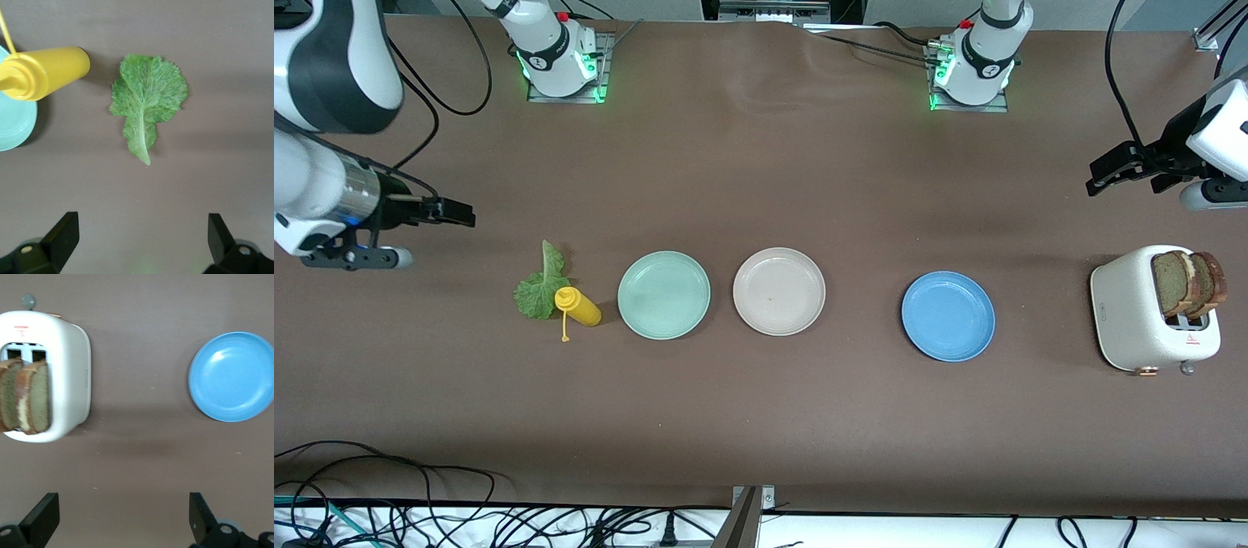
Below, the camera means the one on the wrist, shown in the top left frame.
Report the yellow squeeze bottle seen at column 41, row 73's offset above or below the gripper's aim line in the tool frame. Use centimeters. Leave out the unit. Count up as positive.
+11.6
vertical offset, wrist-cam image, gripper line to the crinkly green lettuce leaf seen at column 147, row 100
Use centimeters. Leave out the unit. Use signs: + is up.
+9.7
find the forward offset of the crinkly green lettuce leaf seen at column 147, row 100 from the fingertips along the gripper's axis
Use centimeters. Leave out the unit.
19.2
